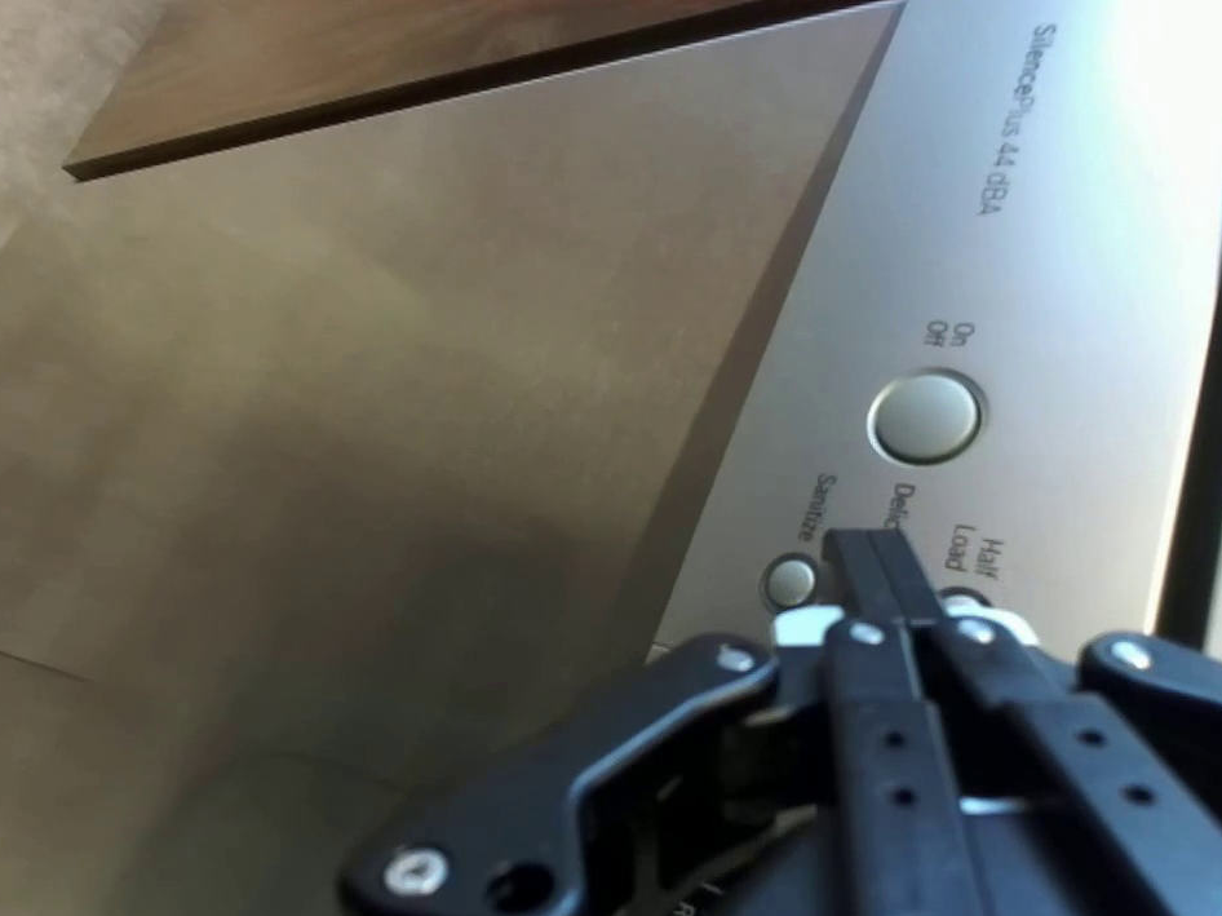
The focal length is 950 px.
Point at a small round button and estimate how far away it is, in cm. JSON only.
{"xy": [926, 415], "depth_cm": 20.0}
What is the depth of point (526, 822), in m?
0.092
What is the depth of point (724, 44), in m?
0.307
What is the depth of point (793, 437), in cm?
21.6
